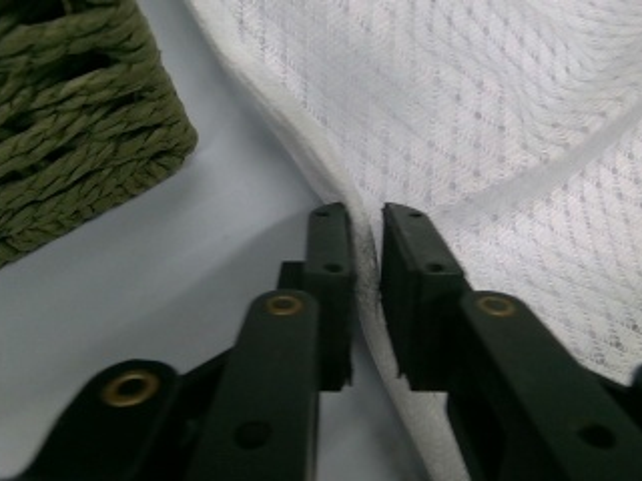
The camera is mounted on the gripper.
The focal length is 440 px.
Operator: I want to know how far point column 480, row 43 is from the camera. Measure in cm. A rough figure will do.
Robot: 12 cm
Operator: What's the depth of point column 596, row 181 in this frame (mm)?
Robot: 121 mm
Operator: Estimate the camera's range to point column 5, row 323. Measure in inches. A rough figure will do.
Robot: 4 in
